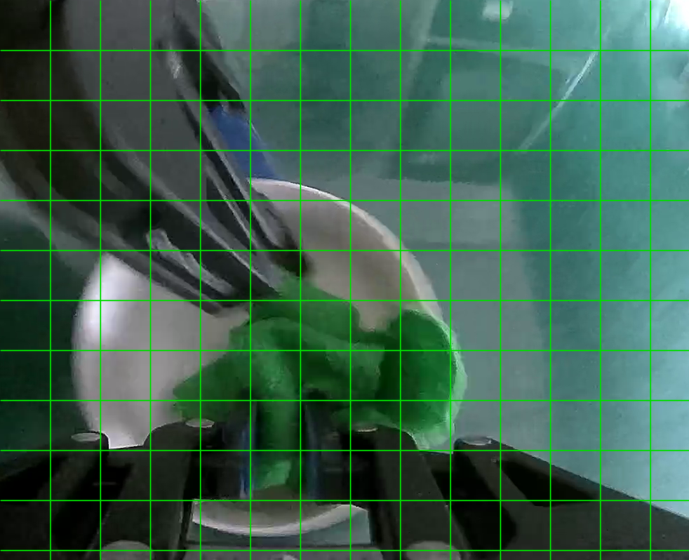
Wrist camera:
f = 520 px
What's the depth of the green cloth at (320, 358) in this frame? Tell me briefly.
From where the picture was taken, the green cloth at (320, 358) is about 139 mm away.
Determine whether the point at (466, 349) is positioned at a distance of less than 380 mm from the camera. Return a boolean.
True
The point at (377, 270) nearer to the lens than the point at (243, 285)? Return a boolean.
False
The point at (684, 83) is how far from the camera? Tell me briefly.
The camera sees the point at (684, 83) at a depth of 300 mm.
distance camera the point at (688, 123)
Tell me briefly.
In camera coordinates, the point at (688, 123) has a depth of 284 mm.
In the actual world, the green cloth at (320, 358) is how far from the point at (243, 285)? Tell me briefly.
As the crow flies, the green cloth at (320, 358) to the point at (243, 285) is 28 mm.
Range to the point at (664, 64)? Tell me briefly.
The depth of the point at (664, 64) is 303 mm.
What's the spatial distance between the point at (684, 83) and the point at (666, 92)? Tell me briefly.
Measured in 3D, the distance from the point at (684, 83) to the point at (666, 92) is 31 mm.
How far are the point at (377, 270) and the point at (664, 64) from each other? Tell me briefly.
As the crow flies, the point at (377, 270) to the point at (664, 64) is 302 mm.
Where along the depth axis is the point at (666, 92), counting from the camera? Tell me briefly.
The depth of the point at (666, 92) is 291 mm.
